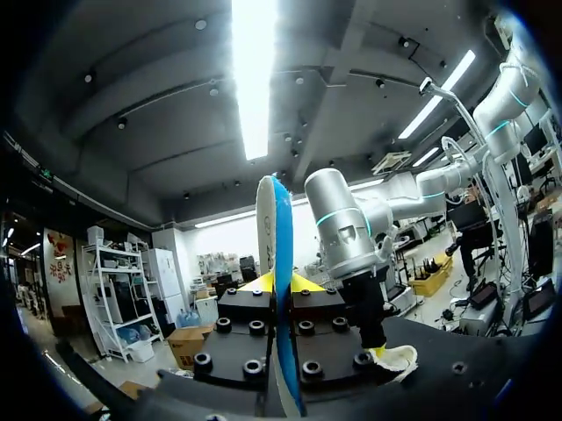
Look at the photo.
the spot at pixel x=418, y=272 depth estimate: 1.896 meters
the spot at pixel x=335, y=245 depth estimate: 0.328 meters
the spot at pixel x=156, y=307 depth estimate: 2.602 meters
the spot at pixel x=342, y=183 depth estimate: 0.381 meters
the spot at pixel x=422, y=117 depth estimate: 2.288 meters
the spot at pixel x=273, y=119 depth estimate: 2.992 meters
